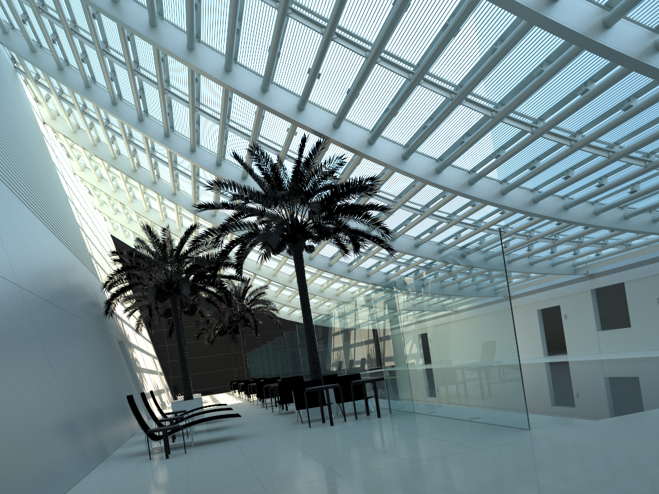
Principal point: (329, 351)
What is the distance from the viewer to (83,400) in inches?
428

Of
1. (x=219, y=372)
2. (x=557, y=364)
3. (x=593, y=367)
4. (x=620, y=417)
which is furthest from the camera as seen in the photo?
(x=219, y=372)

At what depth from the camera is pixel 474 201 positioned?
54.4 ft

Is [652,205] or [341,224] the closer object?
[341,224]

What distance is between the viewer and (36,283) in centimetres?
1063

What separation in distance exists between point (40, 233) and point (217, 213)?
12.7 meters

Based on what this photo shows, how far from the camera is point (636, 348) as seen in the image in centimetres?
2091

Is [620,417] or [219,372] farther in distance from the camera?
[219,372]

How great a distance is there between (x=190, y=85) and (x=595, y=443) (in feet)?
44.8

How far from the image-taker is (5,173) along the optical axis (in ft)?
38.3

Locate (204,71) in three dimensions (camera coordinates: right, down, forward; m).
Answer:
(-2.96, -6.62, 13.28)

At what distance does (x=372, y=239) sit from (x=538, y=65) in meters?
5.60

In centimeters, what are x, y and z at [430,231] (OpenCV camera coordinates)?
(351, -414, 1944)

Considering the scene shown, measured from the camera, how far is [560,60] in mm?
9523

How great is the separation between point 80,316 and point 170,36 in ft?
23.3

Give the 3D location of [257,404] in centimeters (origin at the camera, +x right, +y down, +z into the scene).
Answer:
(-275, 204, 2134)

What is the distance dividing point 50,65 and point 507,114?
49.5 ft

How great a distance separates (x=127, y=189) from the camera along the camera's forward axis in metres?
28.4

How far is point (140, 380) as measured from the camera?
23147 mm

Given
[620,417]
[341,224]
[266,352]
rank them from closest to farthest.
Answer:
[620,417]
[341,224]
[266,352]

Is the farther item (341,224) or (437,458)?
(341,224)

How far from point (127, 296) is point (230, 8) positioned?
1535 centimetres

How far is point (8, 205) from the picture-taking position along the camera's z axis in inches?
423
